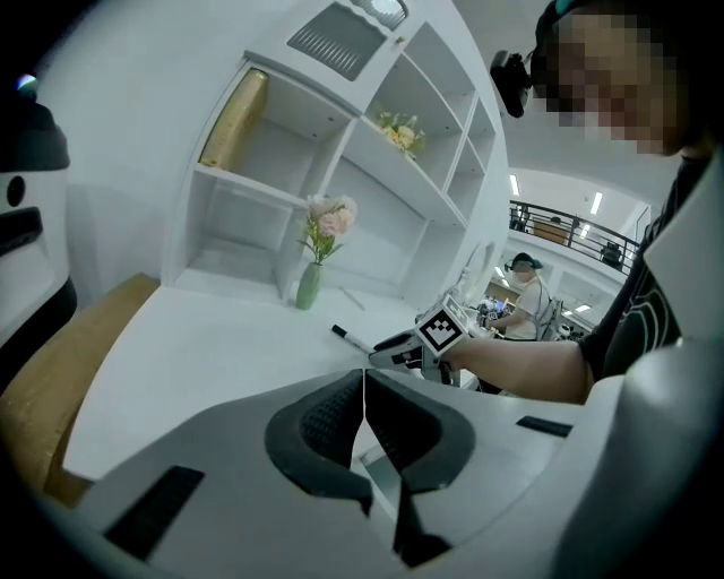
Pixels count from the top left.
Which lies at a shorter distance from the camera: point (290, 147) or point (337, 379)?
point (337, 379)
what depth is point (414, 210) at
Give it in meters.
0.879
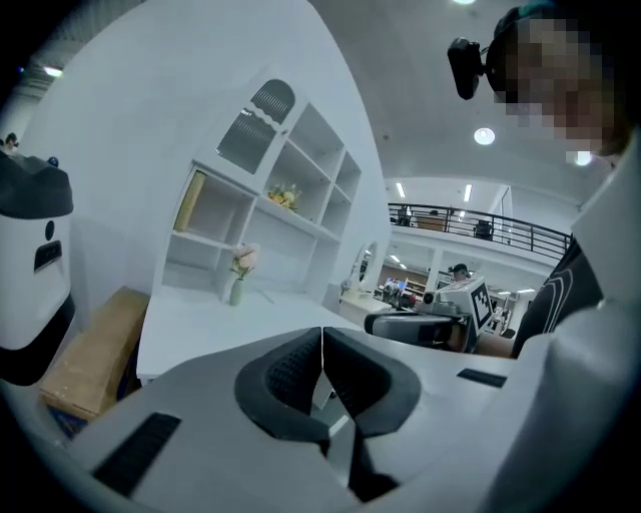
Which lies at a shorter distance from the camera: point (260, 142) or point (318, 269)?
point (260, 142)
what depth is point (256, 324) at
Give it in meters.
0.562
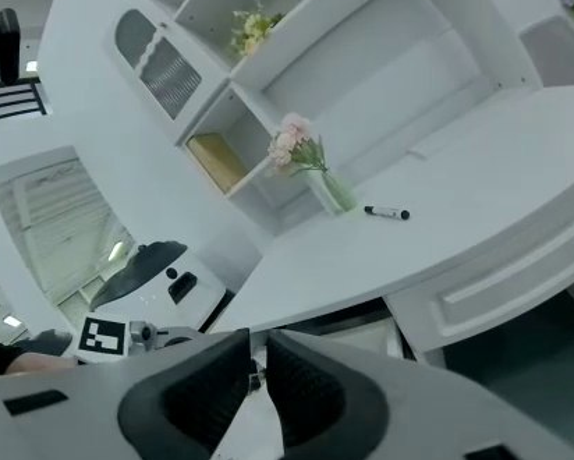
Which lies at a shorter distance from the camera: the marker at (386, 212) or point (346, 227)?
marker at (386, 212)
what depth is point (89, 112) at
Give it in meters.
1.017
